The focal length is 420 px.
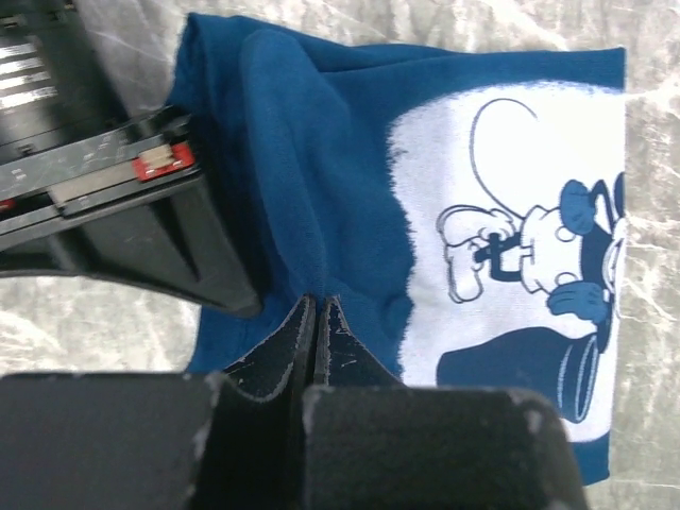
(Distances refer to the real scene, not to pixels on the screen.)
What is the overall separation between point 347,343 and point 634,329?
22.3cm

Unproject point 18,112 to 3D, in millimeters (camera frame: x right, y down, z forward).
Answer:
(-105, -48, 135)

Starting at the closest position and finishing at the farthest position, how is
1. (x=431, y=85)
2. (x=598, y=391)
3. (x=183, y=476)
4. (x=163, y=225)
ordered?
(x=183, y=476)
(x=163, y=225)
(x=431, y=85)
(x=598, y=391)

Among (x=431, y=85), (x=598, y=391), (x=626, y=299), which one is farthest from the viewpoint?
(x=626, y=299)

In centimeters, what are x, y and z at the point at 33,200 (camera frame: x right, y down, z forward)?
(-11.0, -2.1, 14.9)

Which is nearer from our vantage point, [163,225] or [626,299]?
[163,225]

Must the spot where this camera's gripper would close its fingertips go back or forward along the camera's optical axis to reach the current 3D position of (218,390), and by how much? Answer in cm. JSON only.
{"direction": "back", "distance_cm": 11.2}

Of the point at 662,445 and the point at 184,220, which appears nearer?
the point at 184,220

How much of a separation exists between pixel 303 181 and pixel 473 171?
0.260 ft

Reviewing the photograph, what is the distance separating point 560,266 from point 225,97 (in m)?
0.180

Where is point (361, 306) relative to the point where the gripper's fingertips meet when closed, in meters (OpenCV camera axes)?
(0.017, 0.006, 0.052)

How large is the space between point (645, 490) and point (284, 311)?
0.811 ft

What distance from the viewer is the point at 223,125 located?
20.2 centimetres

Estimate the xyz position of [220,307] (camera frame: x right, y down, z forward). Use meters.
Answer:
(-0.054, 0.023, 0.189)

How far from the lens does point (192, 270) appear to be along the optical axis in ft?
0.579

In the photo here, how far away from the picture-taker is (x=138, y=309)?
22.0 centimetres

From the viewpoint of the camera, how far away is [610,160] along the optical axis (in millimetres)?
197

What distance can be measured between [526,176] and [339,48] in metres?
0.108

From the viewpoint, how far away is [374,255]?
7.87 inches

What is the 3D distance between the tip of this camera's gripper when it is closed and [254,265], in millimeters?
64

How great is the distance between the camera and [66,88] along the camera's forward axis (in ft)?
0.462

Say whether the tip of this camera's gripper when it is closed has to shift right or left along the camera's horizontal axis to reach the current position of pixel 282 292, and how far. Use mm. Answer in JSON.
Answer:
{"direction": "left", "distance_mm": 23}

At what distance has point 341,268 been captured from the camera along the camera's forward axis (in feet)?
0.658

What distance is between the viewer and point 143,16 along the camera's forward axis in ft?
0.675

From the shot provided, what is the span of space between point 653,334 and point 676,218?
6.8cm

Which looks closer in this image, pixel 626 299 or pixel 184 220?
pixel 184 220

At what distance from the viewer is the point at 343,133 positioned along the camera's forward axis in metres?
0.197
